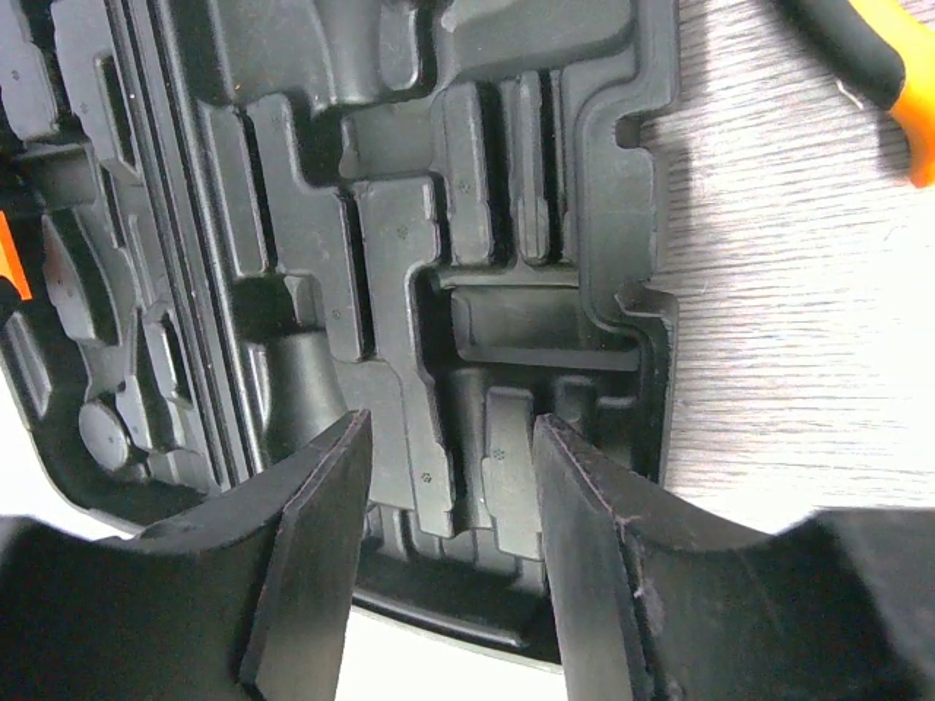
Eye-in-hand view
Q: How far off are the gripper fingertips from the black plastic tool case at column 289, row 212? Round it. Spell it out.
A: Eight centimetres.
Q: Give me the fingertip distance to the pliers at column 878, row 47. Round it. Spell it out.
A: Twelve centimetres.
